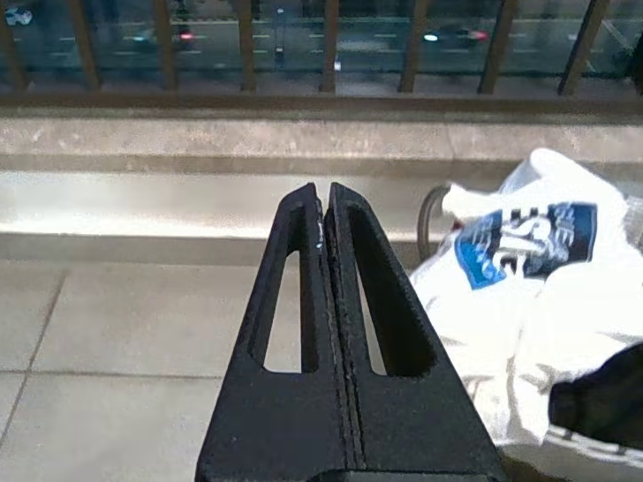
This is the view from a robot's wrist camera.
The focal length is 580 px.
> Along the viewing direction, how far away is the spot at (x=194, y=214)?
approximately 39.8 in
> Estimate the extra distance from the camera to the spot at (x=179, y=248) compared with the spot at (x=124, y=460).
approximately 8.8 in
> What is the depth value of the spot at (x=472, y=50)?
approximately 36.7 in
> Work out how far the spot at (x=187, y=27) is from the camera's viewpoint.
approximately 34.6 in
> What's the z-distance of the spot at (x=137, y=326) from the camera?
approximately 38.8 in
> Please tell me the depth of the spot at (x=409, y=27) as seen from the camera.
approximately 34.9 in
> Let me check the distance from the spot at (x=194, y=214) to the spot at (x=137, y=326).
approximately 8.7 in
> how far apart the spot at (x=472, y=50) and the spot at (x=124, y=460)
approximately 32.7 in
